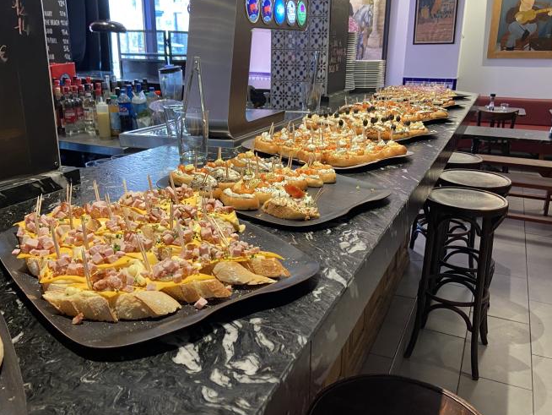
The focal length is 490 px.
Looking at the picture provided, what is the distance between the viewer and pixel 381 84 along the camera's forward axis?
6850 mm

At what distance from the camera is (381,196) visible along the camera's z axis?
6.13ft

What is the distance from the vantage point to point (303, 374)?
1034mm

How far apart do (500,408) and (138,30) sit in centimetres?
827

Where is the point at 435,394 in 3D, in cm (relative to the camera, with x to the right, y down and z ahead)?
(48, 56, 148)

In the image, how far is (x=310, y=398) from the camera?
1.12 meters

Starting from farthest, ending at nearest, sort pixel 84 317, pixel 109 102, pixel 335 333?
pixel 109 102 → pixel 335 333 → pixel 84 317

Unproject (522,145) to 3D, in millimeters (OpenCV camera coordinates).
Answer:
(4025, -1006, 7862)

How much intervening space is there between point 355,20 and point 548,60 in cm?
360

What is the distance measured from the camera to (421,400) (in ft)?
4.78

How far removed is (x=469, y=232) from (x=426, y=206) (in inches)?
41.1

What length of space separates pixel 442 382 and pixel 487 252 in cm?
79

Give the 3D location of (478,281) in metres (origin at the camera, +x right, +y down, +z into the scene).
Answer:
(1.16, 0.42, 2.79)

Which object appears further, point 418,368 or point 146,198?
point 418,368

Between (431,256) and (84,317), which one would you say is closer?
(84,317)

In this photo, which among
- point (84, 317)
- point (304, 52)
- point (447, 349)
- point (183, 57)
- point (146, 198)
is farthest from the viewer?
point (183, 57)

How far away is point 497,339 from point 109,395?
3.02m

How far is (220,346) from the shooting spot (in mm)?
990

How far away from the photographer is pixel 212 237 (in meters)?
1.34

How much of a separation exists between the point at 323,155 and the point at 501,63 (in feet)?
26.4

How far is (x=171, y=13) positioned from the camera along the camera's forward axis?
10.0 meters

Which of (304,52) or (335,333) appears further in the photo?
(304,52)

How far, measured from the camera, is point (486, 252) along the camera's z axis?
9.01ft
